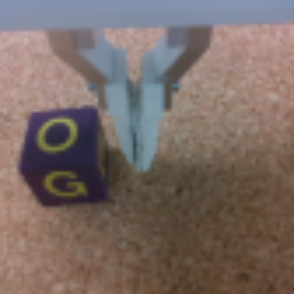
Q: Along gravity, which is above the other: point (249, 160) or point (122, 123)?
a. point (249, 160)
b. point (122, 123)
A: b
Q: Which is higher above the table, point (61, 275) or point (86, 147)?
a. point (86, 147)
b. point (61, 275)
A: a
